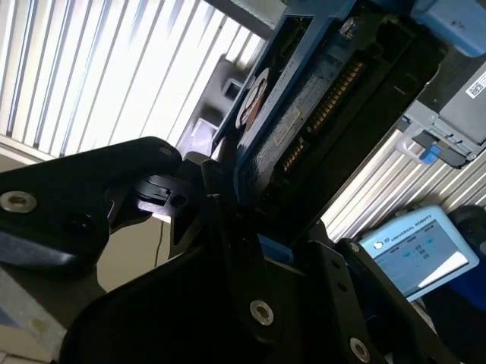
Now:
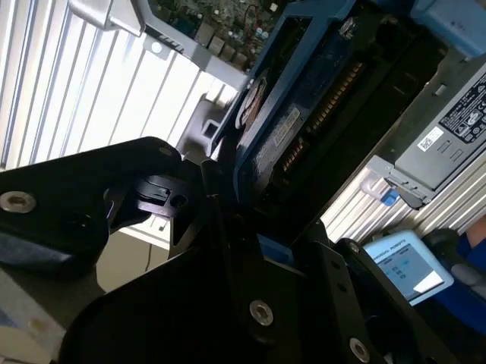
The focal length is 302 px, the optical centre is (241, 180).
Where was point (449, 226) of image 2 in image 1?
[476, 203]
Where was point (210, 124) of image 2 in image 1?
[231, 84]
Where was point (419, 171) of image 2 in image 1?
[465, 121]
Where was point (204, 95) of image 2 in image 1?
[224, 56]
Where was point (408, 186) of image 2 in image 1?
[452, 140]
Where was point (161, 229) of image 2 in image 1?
hidden
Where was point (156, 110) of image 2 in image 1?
[172, 72]
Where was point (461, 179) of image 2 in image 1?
out of view
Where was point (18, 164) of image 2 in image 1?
[24, 134]
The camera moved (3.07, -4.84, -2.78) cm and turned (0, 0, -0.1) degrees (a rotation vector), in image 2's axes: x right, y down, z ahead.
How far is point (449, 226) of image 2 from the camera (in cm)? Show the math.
Same point in image 1: (476, 203)
Lens distortion: small
With the camera's turn undone = (476, 203) rotated by (0, 0, 0.1) degrees = (476, 203)
Parallax in x = 476 - 449 = 27 px
Pixels from centre = 476 - 241 = 235 px
Depth = (focal length · move right - pixels from centre · move ahead) / parallax = (302 · 3.07 - 235 · (-2.78)) / 27 = (927.14 - (-653.3)) / 27 = 1580.44 / 27 = 58.5 cm
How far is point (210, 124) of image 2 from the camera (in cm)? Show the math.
Same point in image 1: (231, 84)
Lens distortion: small
With the camera's turn undone = (231, 84) rotated by (0, 0, 0.1) degrees = (231, 84)
Parallax in y = 84 - 124 = -40 px
Pixels from centre = 84 - 180 = -96 px
Depth = (focal length · move down - pixels from centre · move ahead) / parallax = (302 · (-4.84) - (-96) · (-2.78)) / (-40) = (-1461.68 - 266.88) / (-40) = -1728.56 / (-40) = 43.2 cm
